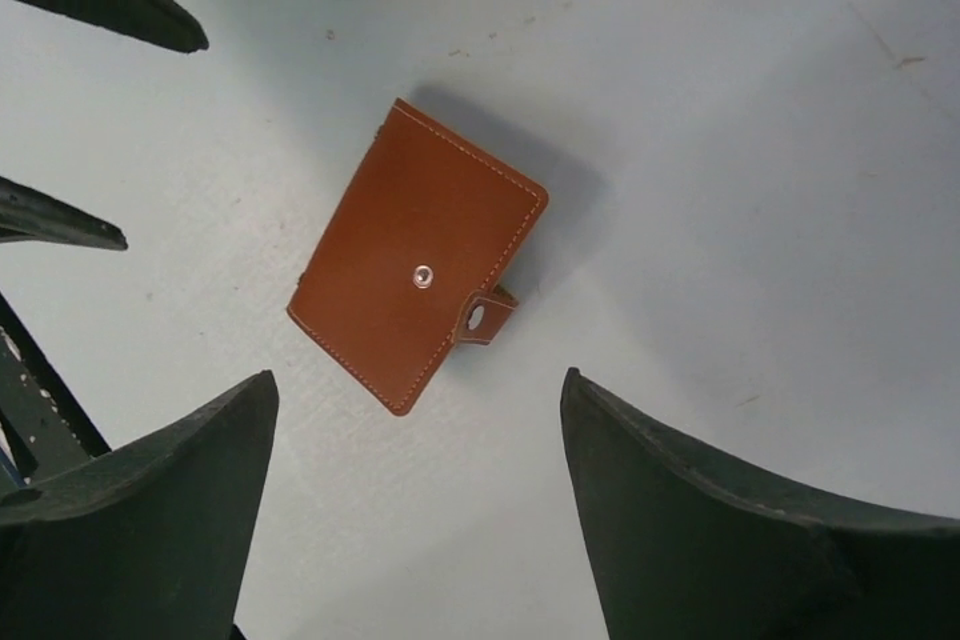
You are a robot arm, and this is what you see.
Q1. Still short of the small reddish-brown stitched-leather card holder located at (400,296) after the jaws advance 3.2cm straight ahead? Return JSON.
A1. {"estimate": true}

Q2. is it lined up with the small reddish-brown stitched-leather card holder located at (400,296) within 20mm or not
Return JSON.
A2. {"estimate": false}

